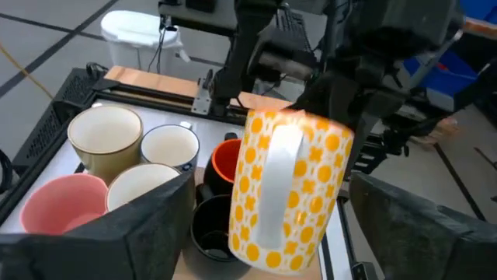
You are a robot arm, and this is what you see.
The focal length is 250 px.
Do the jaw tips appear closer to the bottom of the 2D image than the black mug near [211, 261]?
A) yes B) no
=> B) no
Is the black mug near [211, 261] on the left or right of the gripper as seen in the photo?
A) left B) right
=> A) left
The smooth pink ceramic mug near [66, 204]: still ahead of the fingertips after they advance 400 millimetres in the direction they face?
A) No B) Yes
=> A) No
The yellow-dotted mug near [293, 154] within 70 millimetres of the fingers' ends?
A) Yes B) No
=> A) Yes
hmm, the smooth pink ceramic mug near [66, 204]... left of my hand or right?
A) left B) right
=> A) left
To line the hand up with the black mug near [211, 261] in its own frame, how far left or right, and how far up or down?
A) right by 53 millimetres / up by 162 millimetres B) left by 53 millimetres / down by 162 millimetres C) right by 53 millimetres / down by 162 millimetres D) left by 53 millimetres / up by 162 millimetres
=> B) left by 53 millimetres / down by 162 millimetres
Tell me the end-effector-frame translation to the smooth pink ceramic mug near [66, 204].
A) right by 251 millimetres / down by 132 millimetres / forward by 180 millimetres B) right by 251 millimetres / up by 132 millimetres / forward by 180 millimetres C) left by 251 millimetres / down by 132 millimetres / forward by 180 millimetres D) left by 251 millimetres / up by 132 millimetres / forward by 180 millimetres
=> C) left by 251 millimetres / down by 132 millimetres / forward by 180 millimetres
